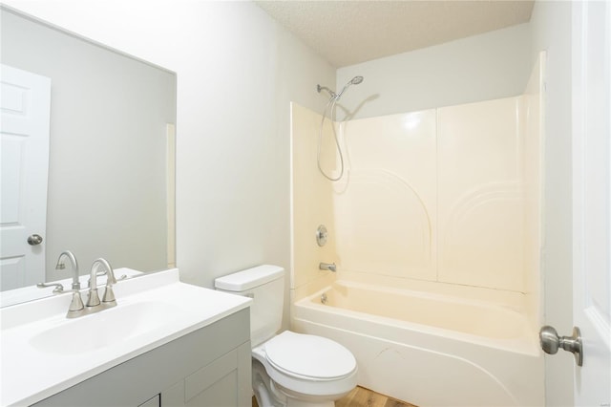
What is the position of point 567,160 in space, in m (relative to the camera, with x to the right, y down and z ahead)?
(0.98, -0.16, 1.10)

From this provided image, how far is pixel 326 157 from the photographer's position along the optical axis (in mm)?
2725

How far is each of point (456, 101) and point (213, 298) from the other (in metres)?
2.33

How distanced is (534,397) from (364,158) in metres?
1.95

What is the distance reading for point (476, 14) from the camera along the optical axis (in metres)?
2.04

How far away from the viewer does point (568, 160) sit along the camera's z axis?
109 cm

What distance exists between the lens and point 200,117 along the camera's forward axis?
1556mm

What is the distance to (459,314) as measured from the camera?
7.28 ft

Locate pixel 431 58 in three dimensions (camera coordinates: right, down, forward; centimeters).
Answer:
(106, -121, 248)

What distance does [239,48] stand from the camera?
180 cm

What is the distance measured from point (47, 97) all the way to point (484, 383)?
2383mm

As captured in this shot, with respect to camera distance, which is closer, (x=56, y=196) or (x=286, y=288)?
(x=56, y=196)

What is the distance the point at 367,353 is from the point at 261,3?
2373 mm

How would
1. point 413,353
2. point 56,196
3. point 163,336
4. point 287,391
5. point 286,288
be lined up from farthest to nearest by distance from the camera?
point 286,288 > point 413,353 > point 287,391 > point 56,196 > point 163,336

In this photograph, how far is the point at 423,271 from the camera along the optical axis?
2445 mm

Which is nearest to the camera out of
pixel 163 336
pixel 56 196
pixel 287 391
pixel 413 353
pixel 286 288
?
pixel 163 336

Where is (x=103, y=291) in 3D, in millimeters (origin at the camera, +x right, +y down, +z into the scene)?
(-781, 342, 1146)

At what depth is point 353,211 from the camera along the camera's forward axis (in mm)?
2744

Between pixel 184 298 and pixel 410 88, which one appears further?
pixel 410 88

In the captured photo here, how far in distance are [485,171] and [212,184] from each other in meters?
1.97

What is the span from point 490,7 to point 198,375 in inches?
103

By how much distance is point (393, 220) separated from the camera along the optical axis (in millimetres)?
2564

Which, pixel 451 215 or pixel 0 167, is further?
pixel 451 215
